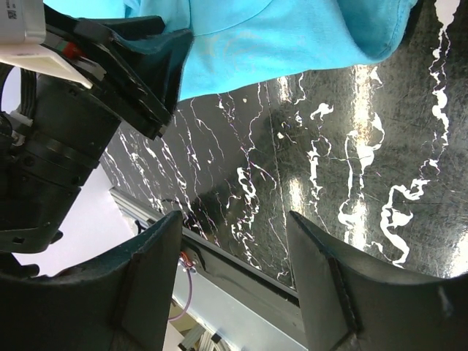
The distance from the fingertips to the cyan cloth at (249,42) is 140 mm.
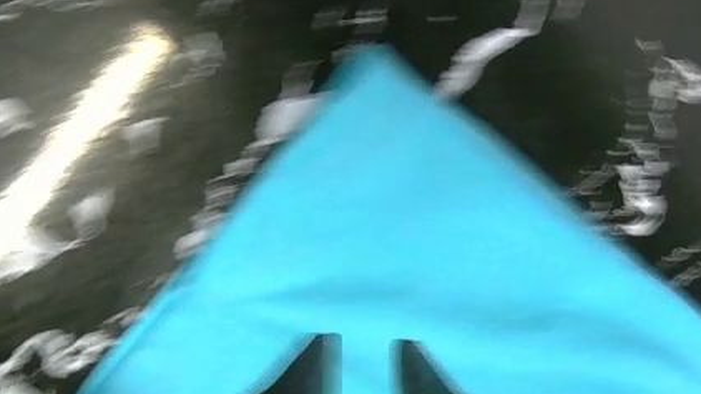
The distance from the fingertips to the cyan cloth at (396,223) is 105 mm.
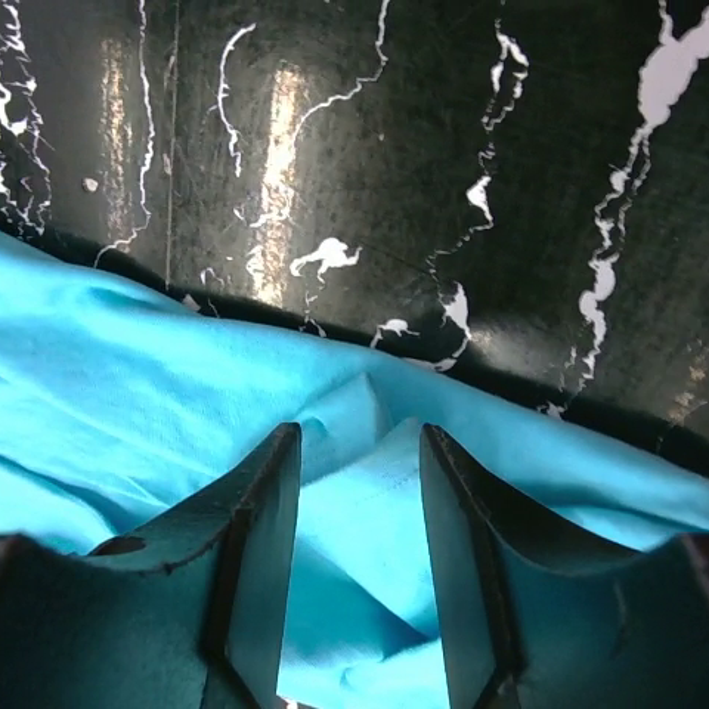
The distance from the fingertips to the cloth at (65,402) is 124 mm.
